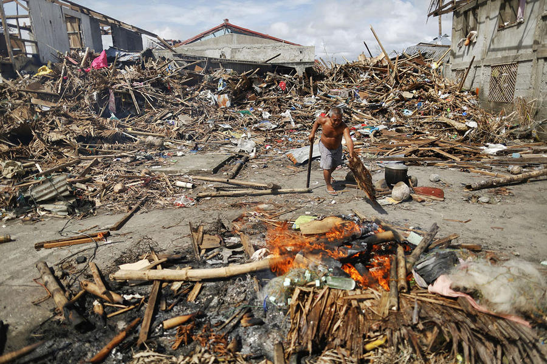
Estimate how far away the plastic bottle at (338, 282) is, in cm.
344.9
